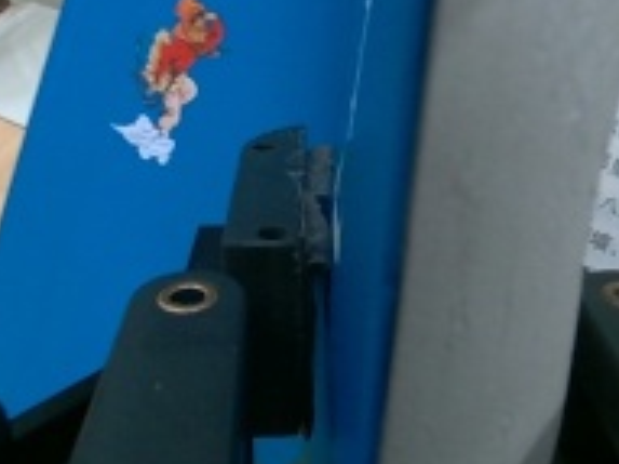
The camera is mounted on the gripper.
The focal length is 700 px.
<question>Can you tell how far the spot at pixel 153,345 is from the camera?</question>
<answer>~2.8in</answer>
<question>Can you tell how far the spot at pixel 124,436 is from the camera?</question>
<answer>~2.3in</answer>
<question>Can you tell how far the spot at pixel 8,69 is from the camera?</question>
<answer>~14.9in</answer>
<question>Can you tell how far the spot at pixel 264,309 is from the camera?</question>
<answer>~3.3in</answer>
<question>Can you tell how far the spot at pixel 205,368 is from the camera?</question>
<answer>~2.6in</answer>
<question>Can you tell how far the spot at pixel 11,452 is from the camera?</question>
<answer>~2.7in</answer>
